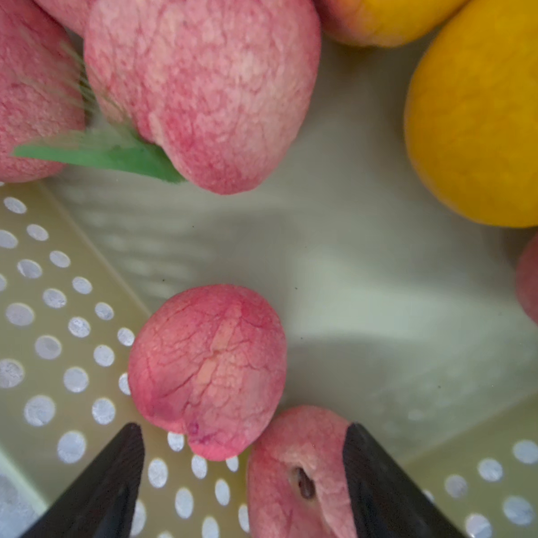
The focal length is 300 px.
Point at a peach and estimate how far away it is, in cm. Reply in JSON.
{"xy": [206, 368], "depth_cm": 10.2}
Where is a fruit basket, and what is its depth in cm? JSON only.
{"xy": [9, 284], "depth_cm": 11.4}
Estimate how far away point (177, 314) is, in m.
0.108
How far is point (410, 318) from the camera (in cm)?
13.9
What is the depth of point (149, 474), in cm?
11.2
